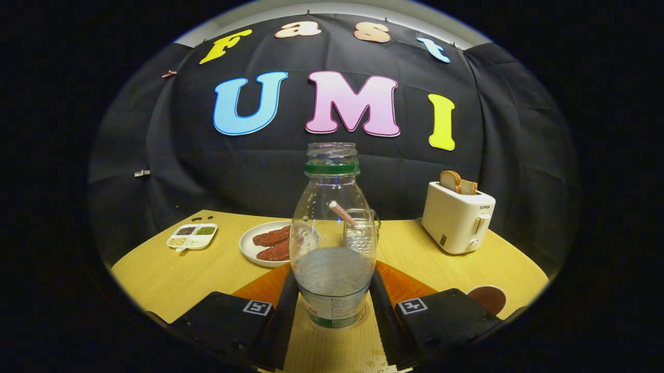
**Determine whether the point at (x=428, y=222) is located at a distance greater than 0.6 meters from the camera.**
no

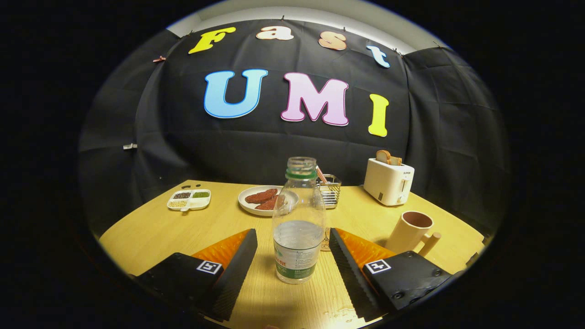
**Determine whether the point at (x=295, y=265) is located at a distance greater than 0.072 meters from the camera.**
yes

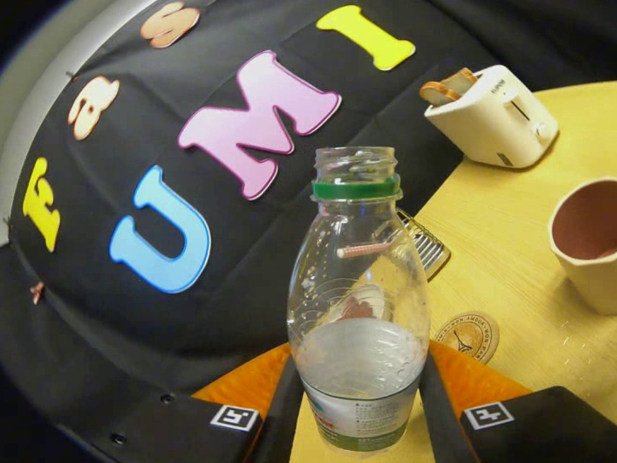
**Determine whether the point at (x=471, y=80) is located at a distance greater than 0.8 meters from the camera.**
no

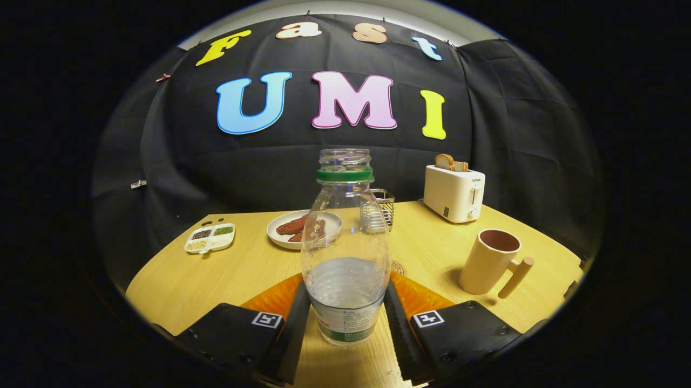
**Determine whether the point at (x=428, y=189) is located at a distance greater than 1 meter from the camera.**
no

